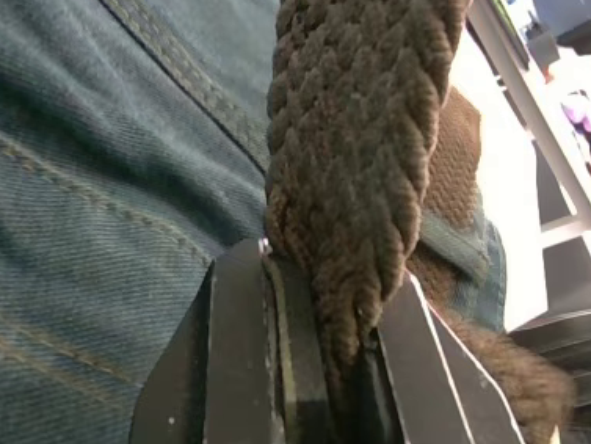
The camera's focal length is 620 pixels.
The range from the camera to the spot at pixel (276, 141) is 3 in.
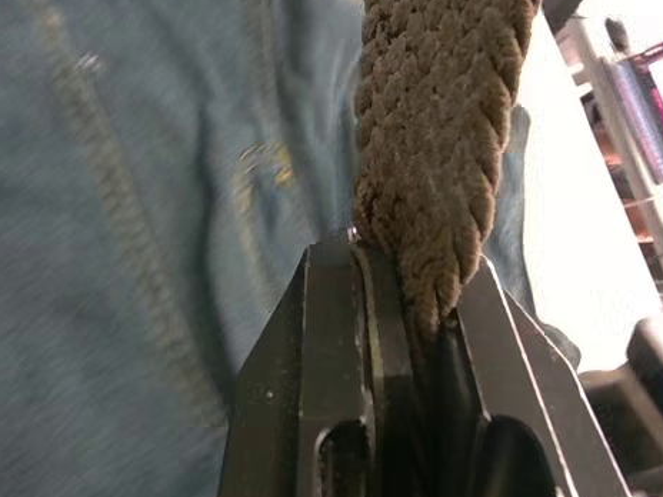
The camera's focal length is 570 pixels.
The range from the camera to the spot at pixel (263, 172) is 9 in.
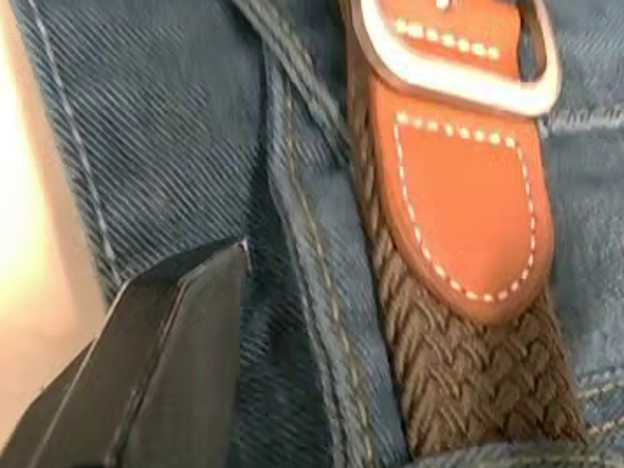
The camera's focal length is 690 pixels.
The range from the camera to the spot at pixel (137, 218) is 4 in.
